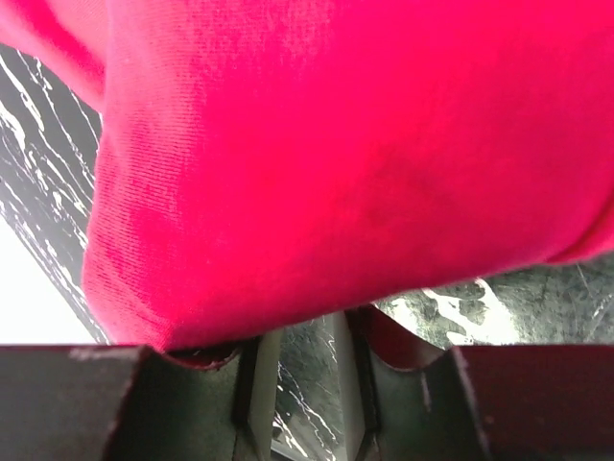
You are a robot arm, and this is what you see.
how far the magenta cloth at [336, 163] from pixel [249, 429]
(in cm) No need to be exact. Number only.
5
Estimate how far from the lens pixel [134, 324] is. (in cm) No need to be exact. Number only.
8
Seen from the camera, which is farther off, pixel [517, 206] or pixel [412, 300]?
pixel [412, 300]
